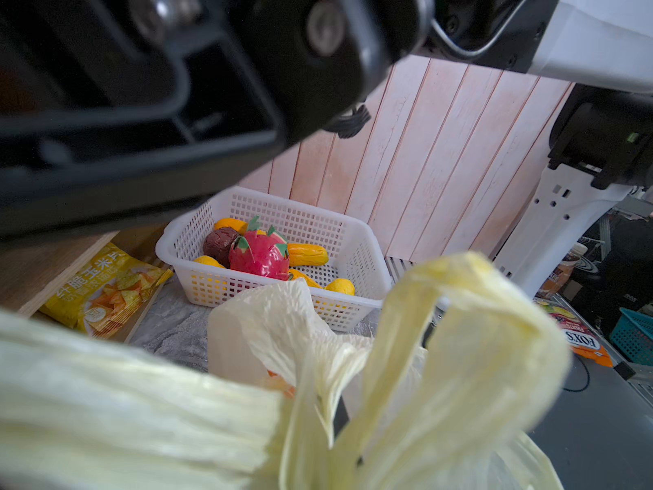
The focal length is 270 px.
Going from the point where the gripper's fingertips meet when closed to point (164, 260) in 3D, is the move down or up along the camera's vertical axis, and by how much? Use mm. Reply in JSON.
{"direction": "up", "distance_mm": 35}

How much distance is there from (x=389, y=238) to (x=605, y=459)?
20.54 inches

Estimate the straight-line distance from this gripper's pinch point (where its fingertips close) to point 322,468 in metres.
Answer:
0.03

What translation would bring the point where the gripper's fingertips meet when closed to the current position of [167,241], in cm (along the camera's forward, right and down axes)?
(28.3, -21.8, -5.7)

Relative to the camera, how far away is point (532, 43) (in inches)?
5.77

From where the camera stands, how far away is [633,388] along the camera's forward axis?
59.1 centimetres

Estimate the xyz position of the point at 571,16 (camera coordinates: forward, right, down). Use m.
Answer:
(0.155, 0.134, -0.117)

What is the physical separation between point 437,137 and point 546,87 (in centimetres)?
22.1

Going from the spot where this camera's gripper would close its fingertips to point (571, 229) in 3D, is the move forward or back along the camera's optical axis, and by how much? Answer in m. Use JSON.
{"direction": "forward", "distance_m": 0.203}

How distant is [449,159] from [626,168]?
393 mm

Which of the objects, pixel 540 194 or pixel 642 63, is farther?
pixel 540 194

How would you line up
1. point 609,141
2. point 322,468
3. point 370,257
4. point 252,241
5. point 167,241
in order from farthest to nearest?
point 370,257 > point 252,241 > point 167,241 > point 609,141 > point 322,468

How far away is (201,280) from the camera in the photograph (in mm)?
382

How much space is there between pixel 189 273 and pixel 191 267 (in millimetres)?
25

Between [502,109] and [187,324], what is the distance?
0.71 meters

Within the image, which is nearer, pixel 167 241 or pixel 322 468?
pixel 322 468

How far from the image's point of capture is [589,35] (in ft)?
0.55

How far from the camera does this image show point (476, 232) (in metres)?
0.72

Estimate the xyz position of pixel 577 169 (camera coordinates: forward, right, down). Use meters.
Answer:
(0.283, 0.255, -0.071)

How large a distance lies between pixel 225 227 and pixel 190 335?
194 mm

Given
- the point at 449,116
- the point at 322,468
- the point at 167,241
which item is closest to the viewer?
the point at 322,468

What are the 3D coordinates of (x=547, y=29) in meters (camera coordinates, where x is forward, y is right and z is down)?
(0.151, 0.118, -0.107)

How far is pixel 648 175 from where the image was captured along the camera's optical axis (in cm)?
24.7

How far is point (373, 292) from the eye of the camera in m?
0.47

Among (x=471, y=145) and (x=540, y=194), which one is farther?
(x=471, y=145)

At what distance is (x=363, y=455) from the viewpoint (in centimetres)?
10.5

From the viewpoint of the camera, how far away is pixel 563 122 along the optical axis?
0.29 m
